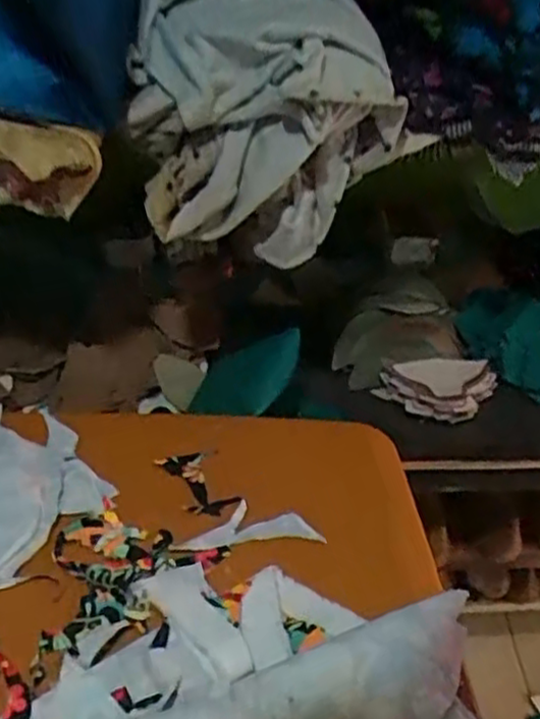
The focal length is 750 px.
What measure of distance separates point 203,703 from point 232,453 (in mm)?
206

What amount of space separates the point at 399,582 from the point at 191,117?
1.204ft

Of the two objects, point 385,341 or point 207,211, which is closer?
point 207,211

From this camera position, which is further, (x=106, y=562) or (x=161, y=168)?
(x=161, y=168)

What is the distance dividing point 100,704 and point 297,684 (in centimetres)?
9.6

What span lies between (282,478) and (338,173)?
22.3cm

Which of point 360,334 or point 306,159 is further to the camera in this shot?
point 360,334

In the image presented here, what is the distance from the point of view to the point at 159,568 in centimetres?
42.6

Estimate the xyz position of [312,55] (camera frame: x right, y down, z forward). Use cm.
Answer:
(2.7, -19.5, 49.3)

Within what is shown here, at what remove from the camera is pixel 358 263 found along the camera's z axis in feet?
2.864

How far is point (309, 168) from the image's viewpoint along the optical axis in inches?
21.14

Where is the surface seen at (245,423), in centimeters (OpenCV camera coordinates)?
(-1.8, 4.6, 54.2)

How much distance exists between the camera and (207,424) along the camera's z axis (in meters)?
0.538

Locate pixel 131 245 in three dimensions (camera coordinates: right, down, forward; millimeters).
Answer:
(-156, -128, 860)

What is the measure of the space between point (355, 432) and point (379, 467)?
0.115 feet

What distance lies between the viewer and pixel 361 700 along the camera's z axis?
13.52 inches

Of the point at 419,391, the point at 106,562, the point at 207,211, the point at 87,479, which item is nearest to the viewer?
the point at 106,562

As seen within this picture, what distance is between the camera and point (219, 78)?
1.669ft

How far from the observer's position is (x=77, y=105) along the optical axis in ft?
1.782

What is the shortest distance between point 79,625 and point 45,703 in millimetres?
46

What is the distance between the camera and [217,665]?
370mm

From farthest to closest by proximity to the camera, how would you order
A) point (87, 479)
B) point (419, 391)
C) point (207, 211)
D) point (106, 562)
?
1. point (419, 391)
2. point (207, 211)
3. point (87, 479)
4. point (106, 562)

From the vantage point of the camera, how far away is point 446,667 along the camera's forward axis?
366 millimetres
